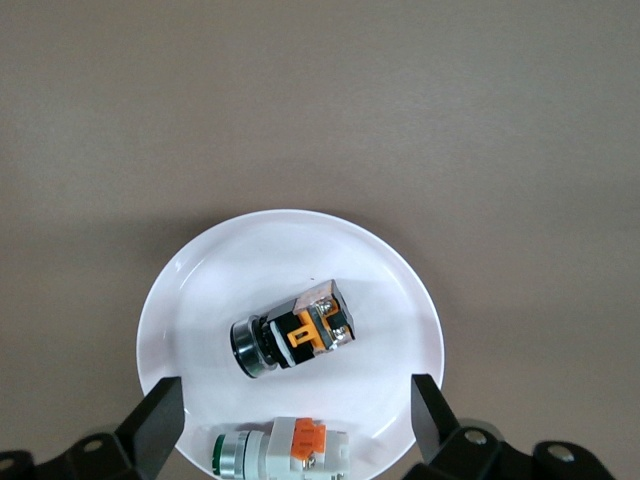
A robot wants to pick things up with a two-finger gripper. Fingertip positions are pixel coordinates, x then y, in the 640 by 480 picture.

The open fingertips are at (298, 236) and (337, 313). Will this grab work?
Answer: No

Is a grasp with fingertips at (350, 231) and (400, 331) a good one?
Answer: No

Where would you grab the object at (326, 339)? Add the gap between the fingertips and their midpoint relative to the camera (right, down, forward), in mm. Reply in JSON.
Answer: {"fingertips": [[275, 286], [312, 361]], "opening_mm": 52, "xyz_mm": [-17, 50, 233]}

